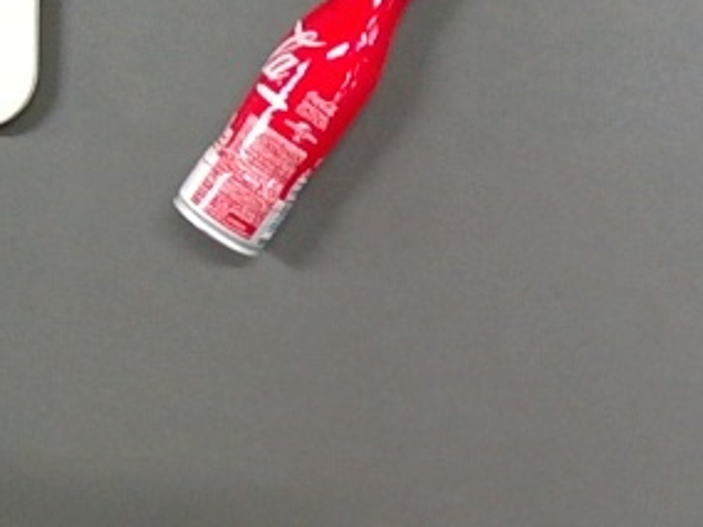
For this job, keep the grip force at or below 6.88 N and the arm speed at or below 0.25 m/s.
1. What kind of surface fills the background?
A plain, flat grey surface
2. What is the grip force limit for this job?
6.88 N
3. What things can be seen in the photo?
A red Coca-Cola bottle and part of a white object with a rounded corner
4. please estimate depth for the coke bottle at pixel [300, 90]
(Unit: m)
0.50
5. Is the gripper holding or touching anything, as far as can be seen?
No gripper or grasp is visible
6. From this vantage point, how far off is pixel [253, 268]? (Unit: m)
0.56
